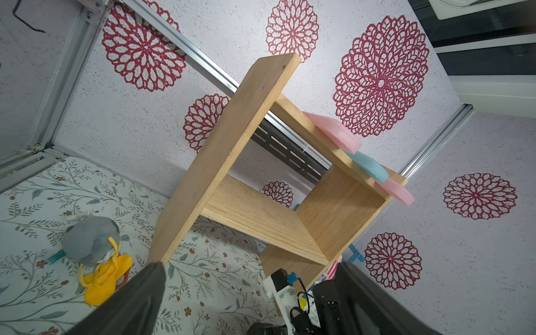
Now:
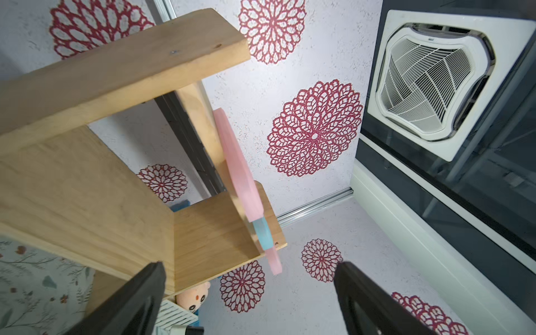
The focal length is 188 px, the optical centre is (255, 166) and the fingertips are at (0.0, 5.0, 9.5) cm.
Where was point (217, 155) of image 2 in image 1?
[309, 125]
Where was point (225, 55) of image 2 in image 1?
[289, 68]
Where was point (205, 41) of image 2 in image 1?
[275, 70]
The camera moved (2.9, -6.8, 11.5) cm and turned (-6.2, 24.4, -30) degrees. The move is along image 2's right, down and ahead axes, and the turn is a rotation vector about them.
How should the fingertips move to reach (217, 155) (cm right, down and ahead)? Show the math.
In image 1: (309, 125)
Lens distortion: small, but non-square pixels can throw off triangulation
Depth by eye ≈ 20.7 cm
Right of the camera = (x - centre x) · depth / focal length = (217 - 255) · 20.7 / 188 = -4.2 cm
Down from the camera = (y - centre y) · depth / focal length = (155 - 166) · 20.7 / 188 = -1.2 cm
Offset = (right, down, depth) - fingertips = (-4.2, -1.2, 20.7) - (0.0, 5.0, 9.5) = (-4.2, -6.2, 11.2) cm
Would the fingertips close on that exact spot? no
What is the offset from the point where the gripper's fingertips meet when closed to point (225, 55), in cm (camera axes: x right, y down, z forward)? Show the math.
In image 1: (289, 68)
Lens distortion: small, but non-square pixels can throw off triangulation
Depth by eye ≈ 14.0 cm
Right of the camera ≈ -2.2 cm
Down from the camera ≈ -7.8 cm
Offset = (right, down, depth) - fingertips = (-2.2, -7.8, 14.0) - (0.0, 5.0, 9.5) = (-2.2, -12.8, 4.5) cm
Would the fingertips close on that exact spot? no
